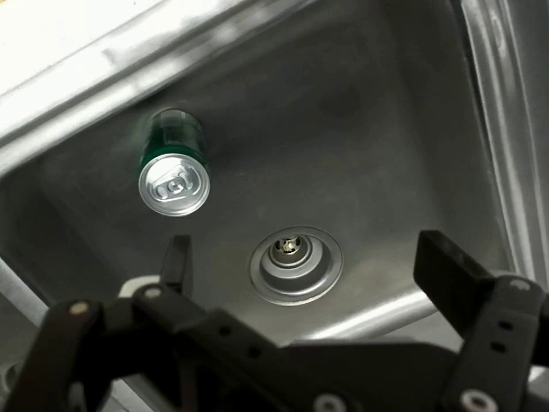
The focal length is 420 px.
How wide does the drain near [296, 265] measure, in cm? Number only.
11.2

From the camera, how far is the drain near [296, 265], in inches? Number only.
20.1

